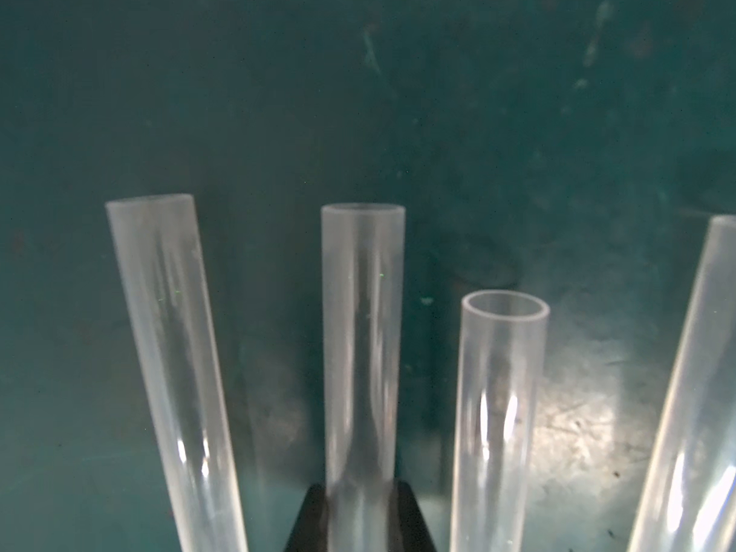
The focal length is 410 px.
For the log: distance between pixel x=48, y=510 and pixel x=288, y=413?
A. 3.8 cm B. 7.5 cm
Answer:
B.
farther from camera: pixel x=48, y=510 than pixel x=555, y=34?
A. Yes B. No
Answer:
A.
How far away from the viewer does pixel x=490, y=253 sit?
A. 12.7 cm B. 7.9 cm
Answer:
B.
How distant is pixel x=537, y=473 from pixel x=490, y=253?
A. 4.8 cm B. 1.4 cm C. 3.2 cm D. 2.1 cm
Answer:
A.
